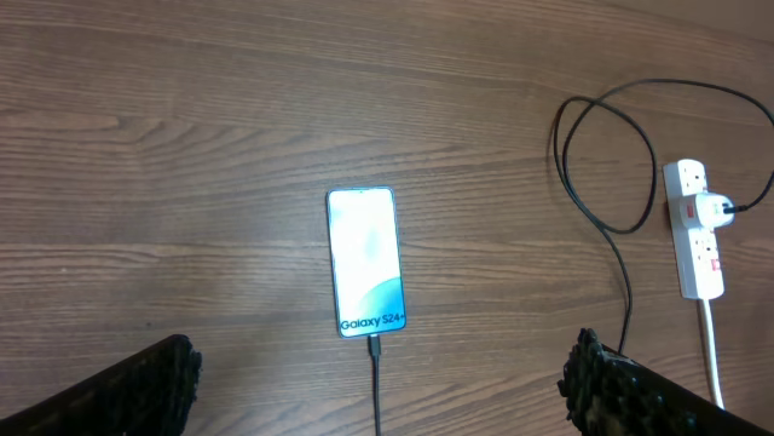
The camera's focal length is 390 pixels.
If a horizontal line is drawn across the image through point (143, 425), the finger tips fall above it.
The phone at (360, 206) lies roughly 34.3 cm from the fingertips.
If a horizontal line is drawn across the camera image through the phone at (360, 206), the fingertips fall below it.
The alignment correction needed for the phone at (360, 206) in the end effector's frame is 3.0 cm to the left and 10.6 cm down.
